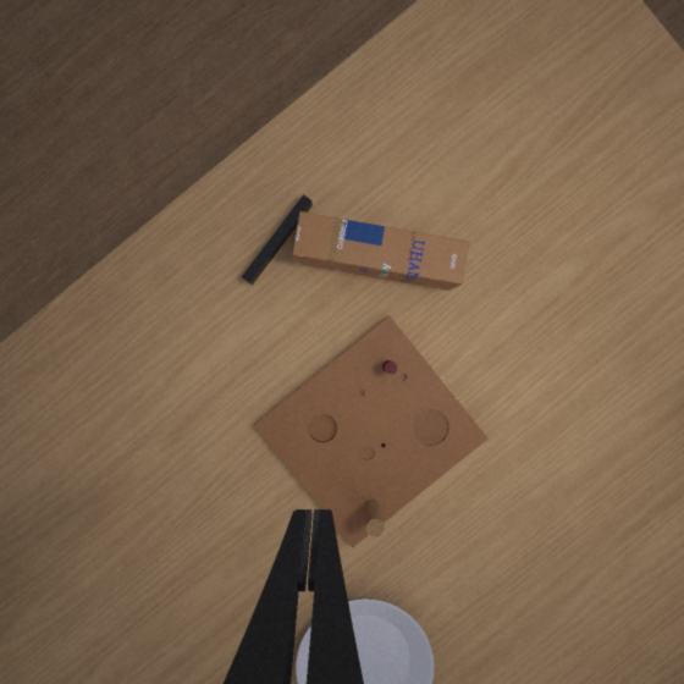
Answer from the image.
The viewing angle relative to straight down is 1°.
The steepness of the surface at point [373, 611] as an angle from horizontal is 24°.
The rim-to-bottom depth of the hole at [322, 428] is 8mm.
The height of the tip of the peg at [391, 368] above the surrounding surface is 28mm.
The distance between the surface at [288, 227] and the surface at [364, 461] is 264mm.
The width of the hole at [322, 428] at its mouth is 32mm.
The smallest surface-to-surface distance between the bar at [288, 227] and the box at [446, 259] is 6mm.
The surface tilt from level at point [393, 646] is 0°.
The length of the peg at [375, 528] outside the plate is 50mm.
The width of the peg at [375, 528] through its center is 18mm.
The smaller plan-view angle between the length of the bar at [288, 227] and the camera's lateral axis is 53°.
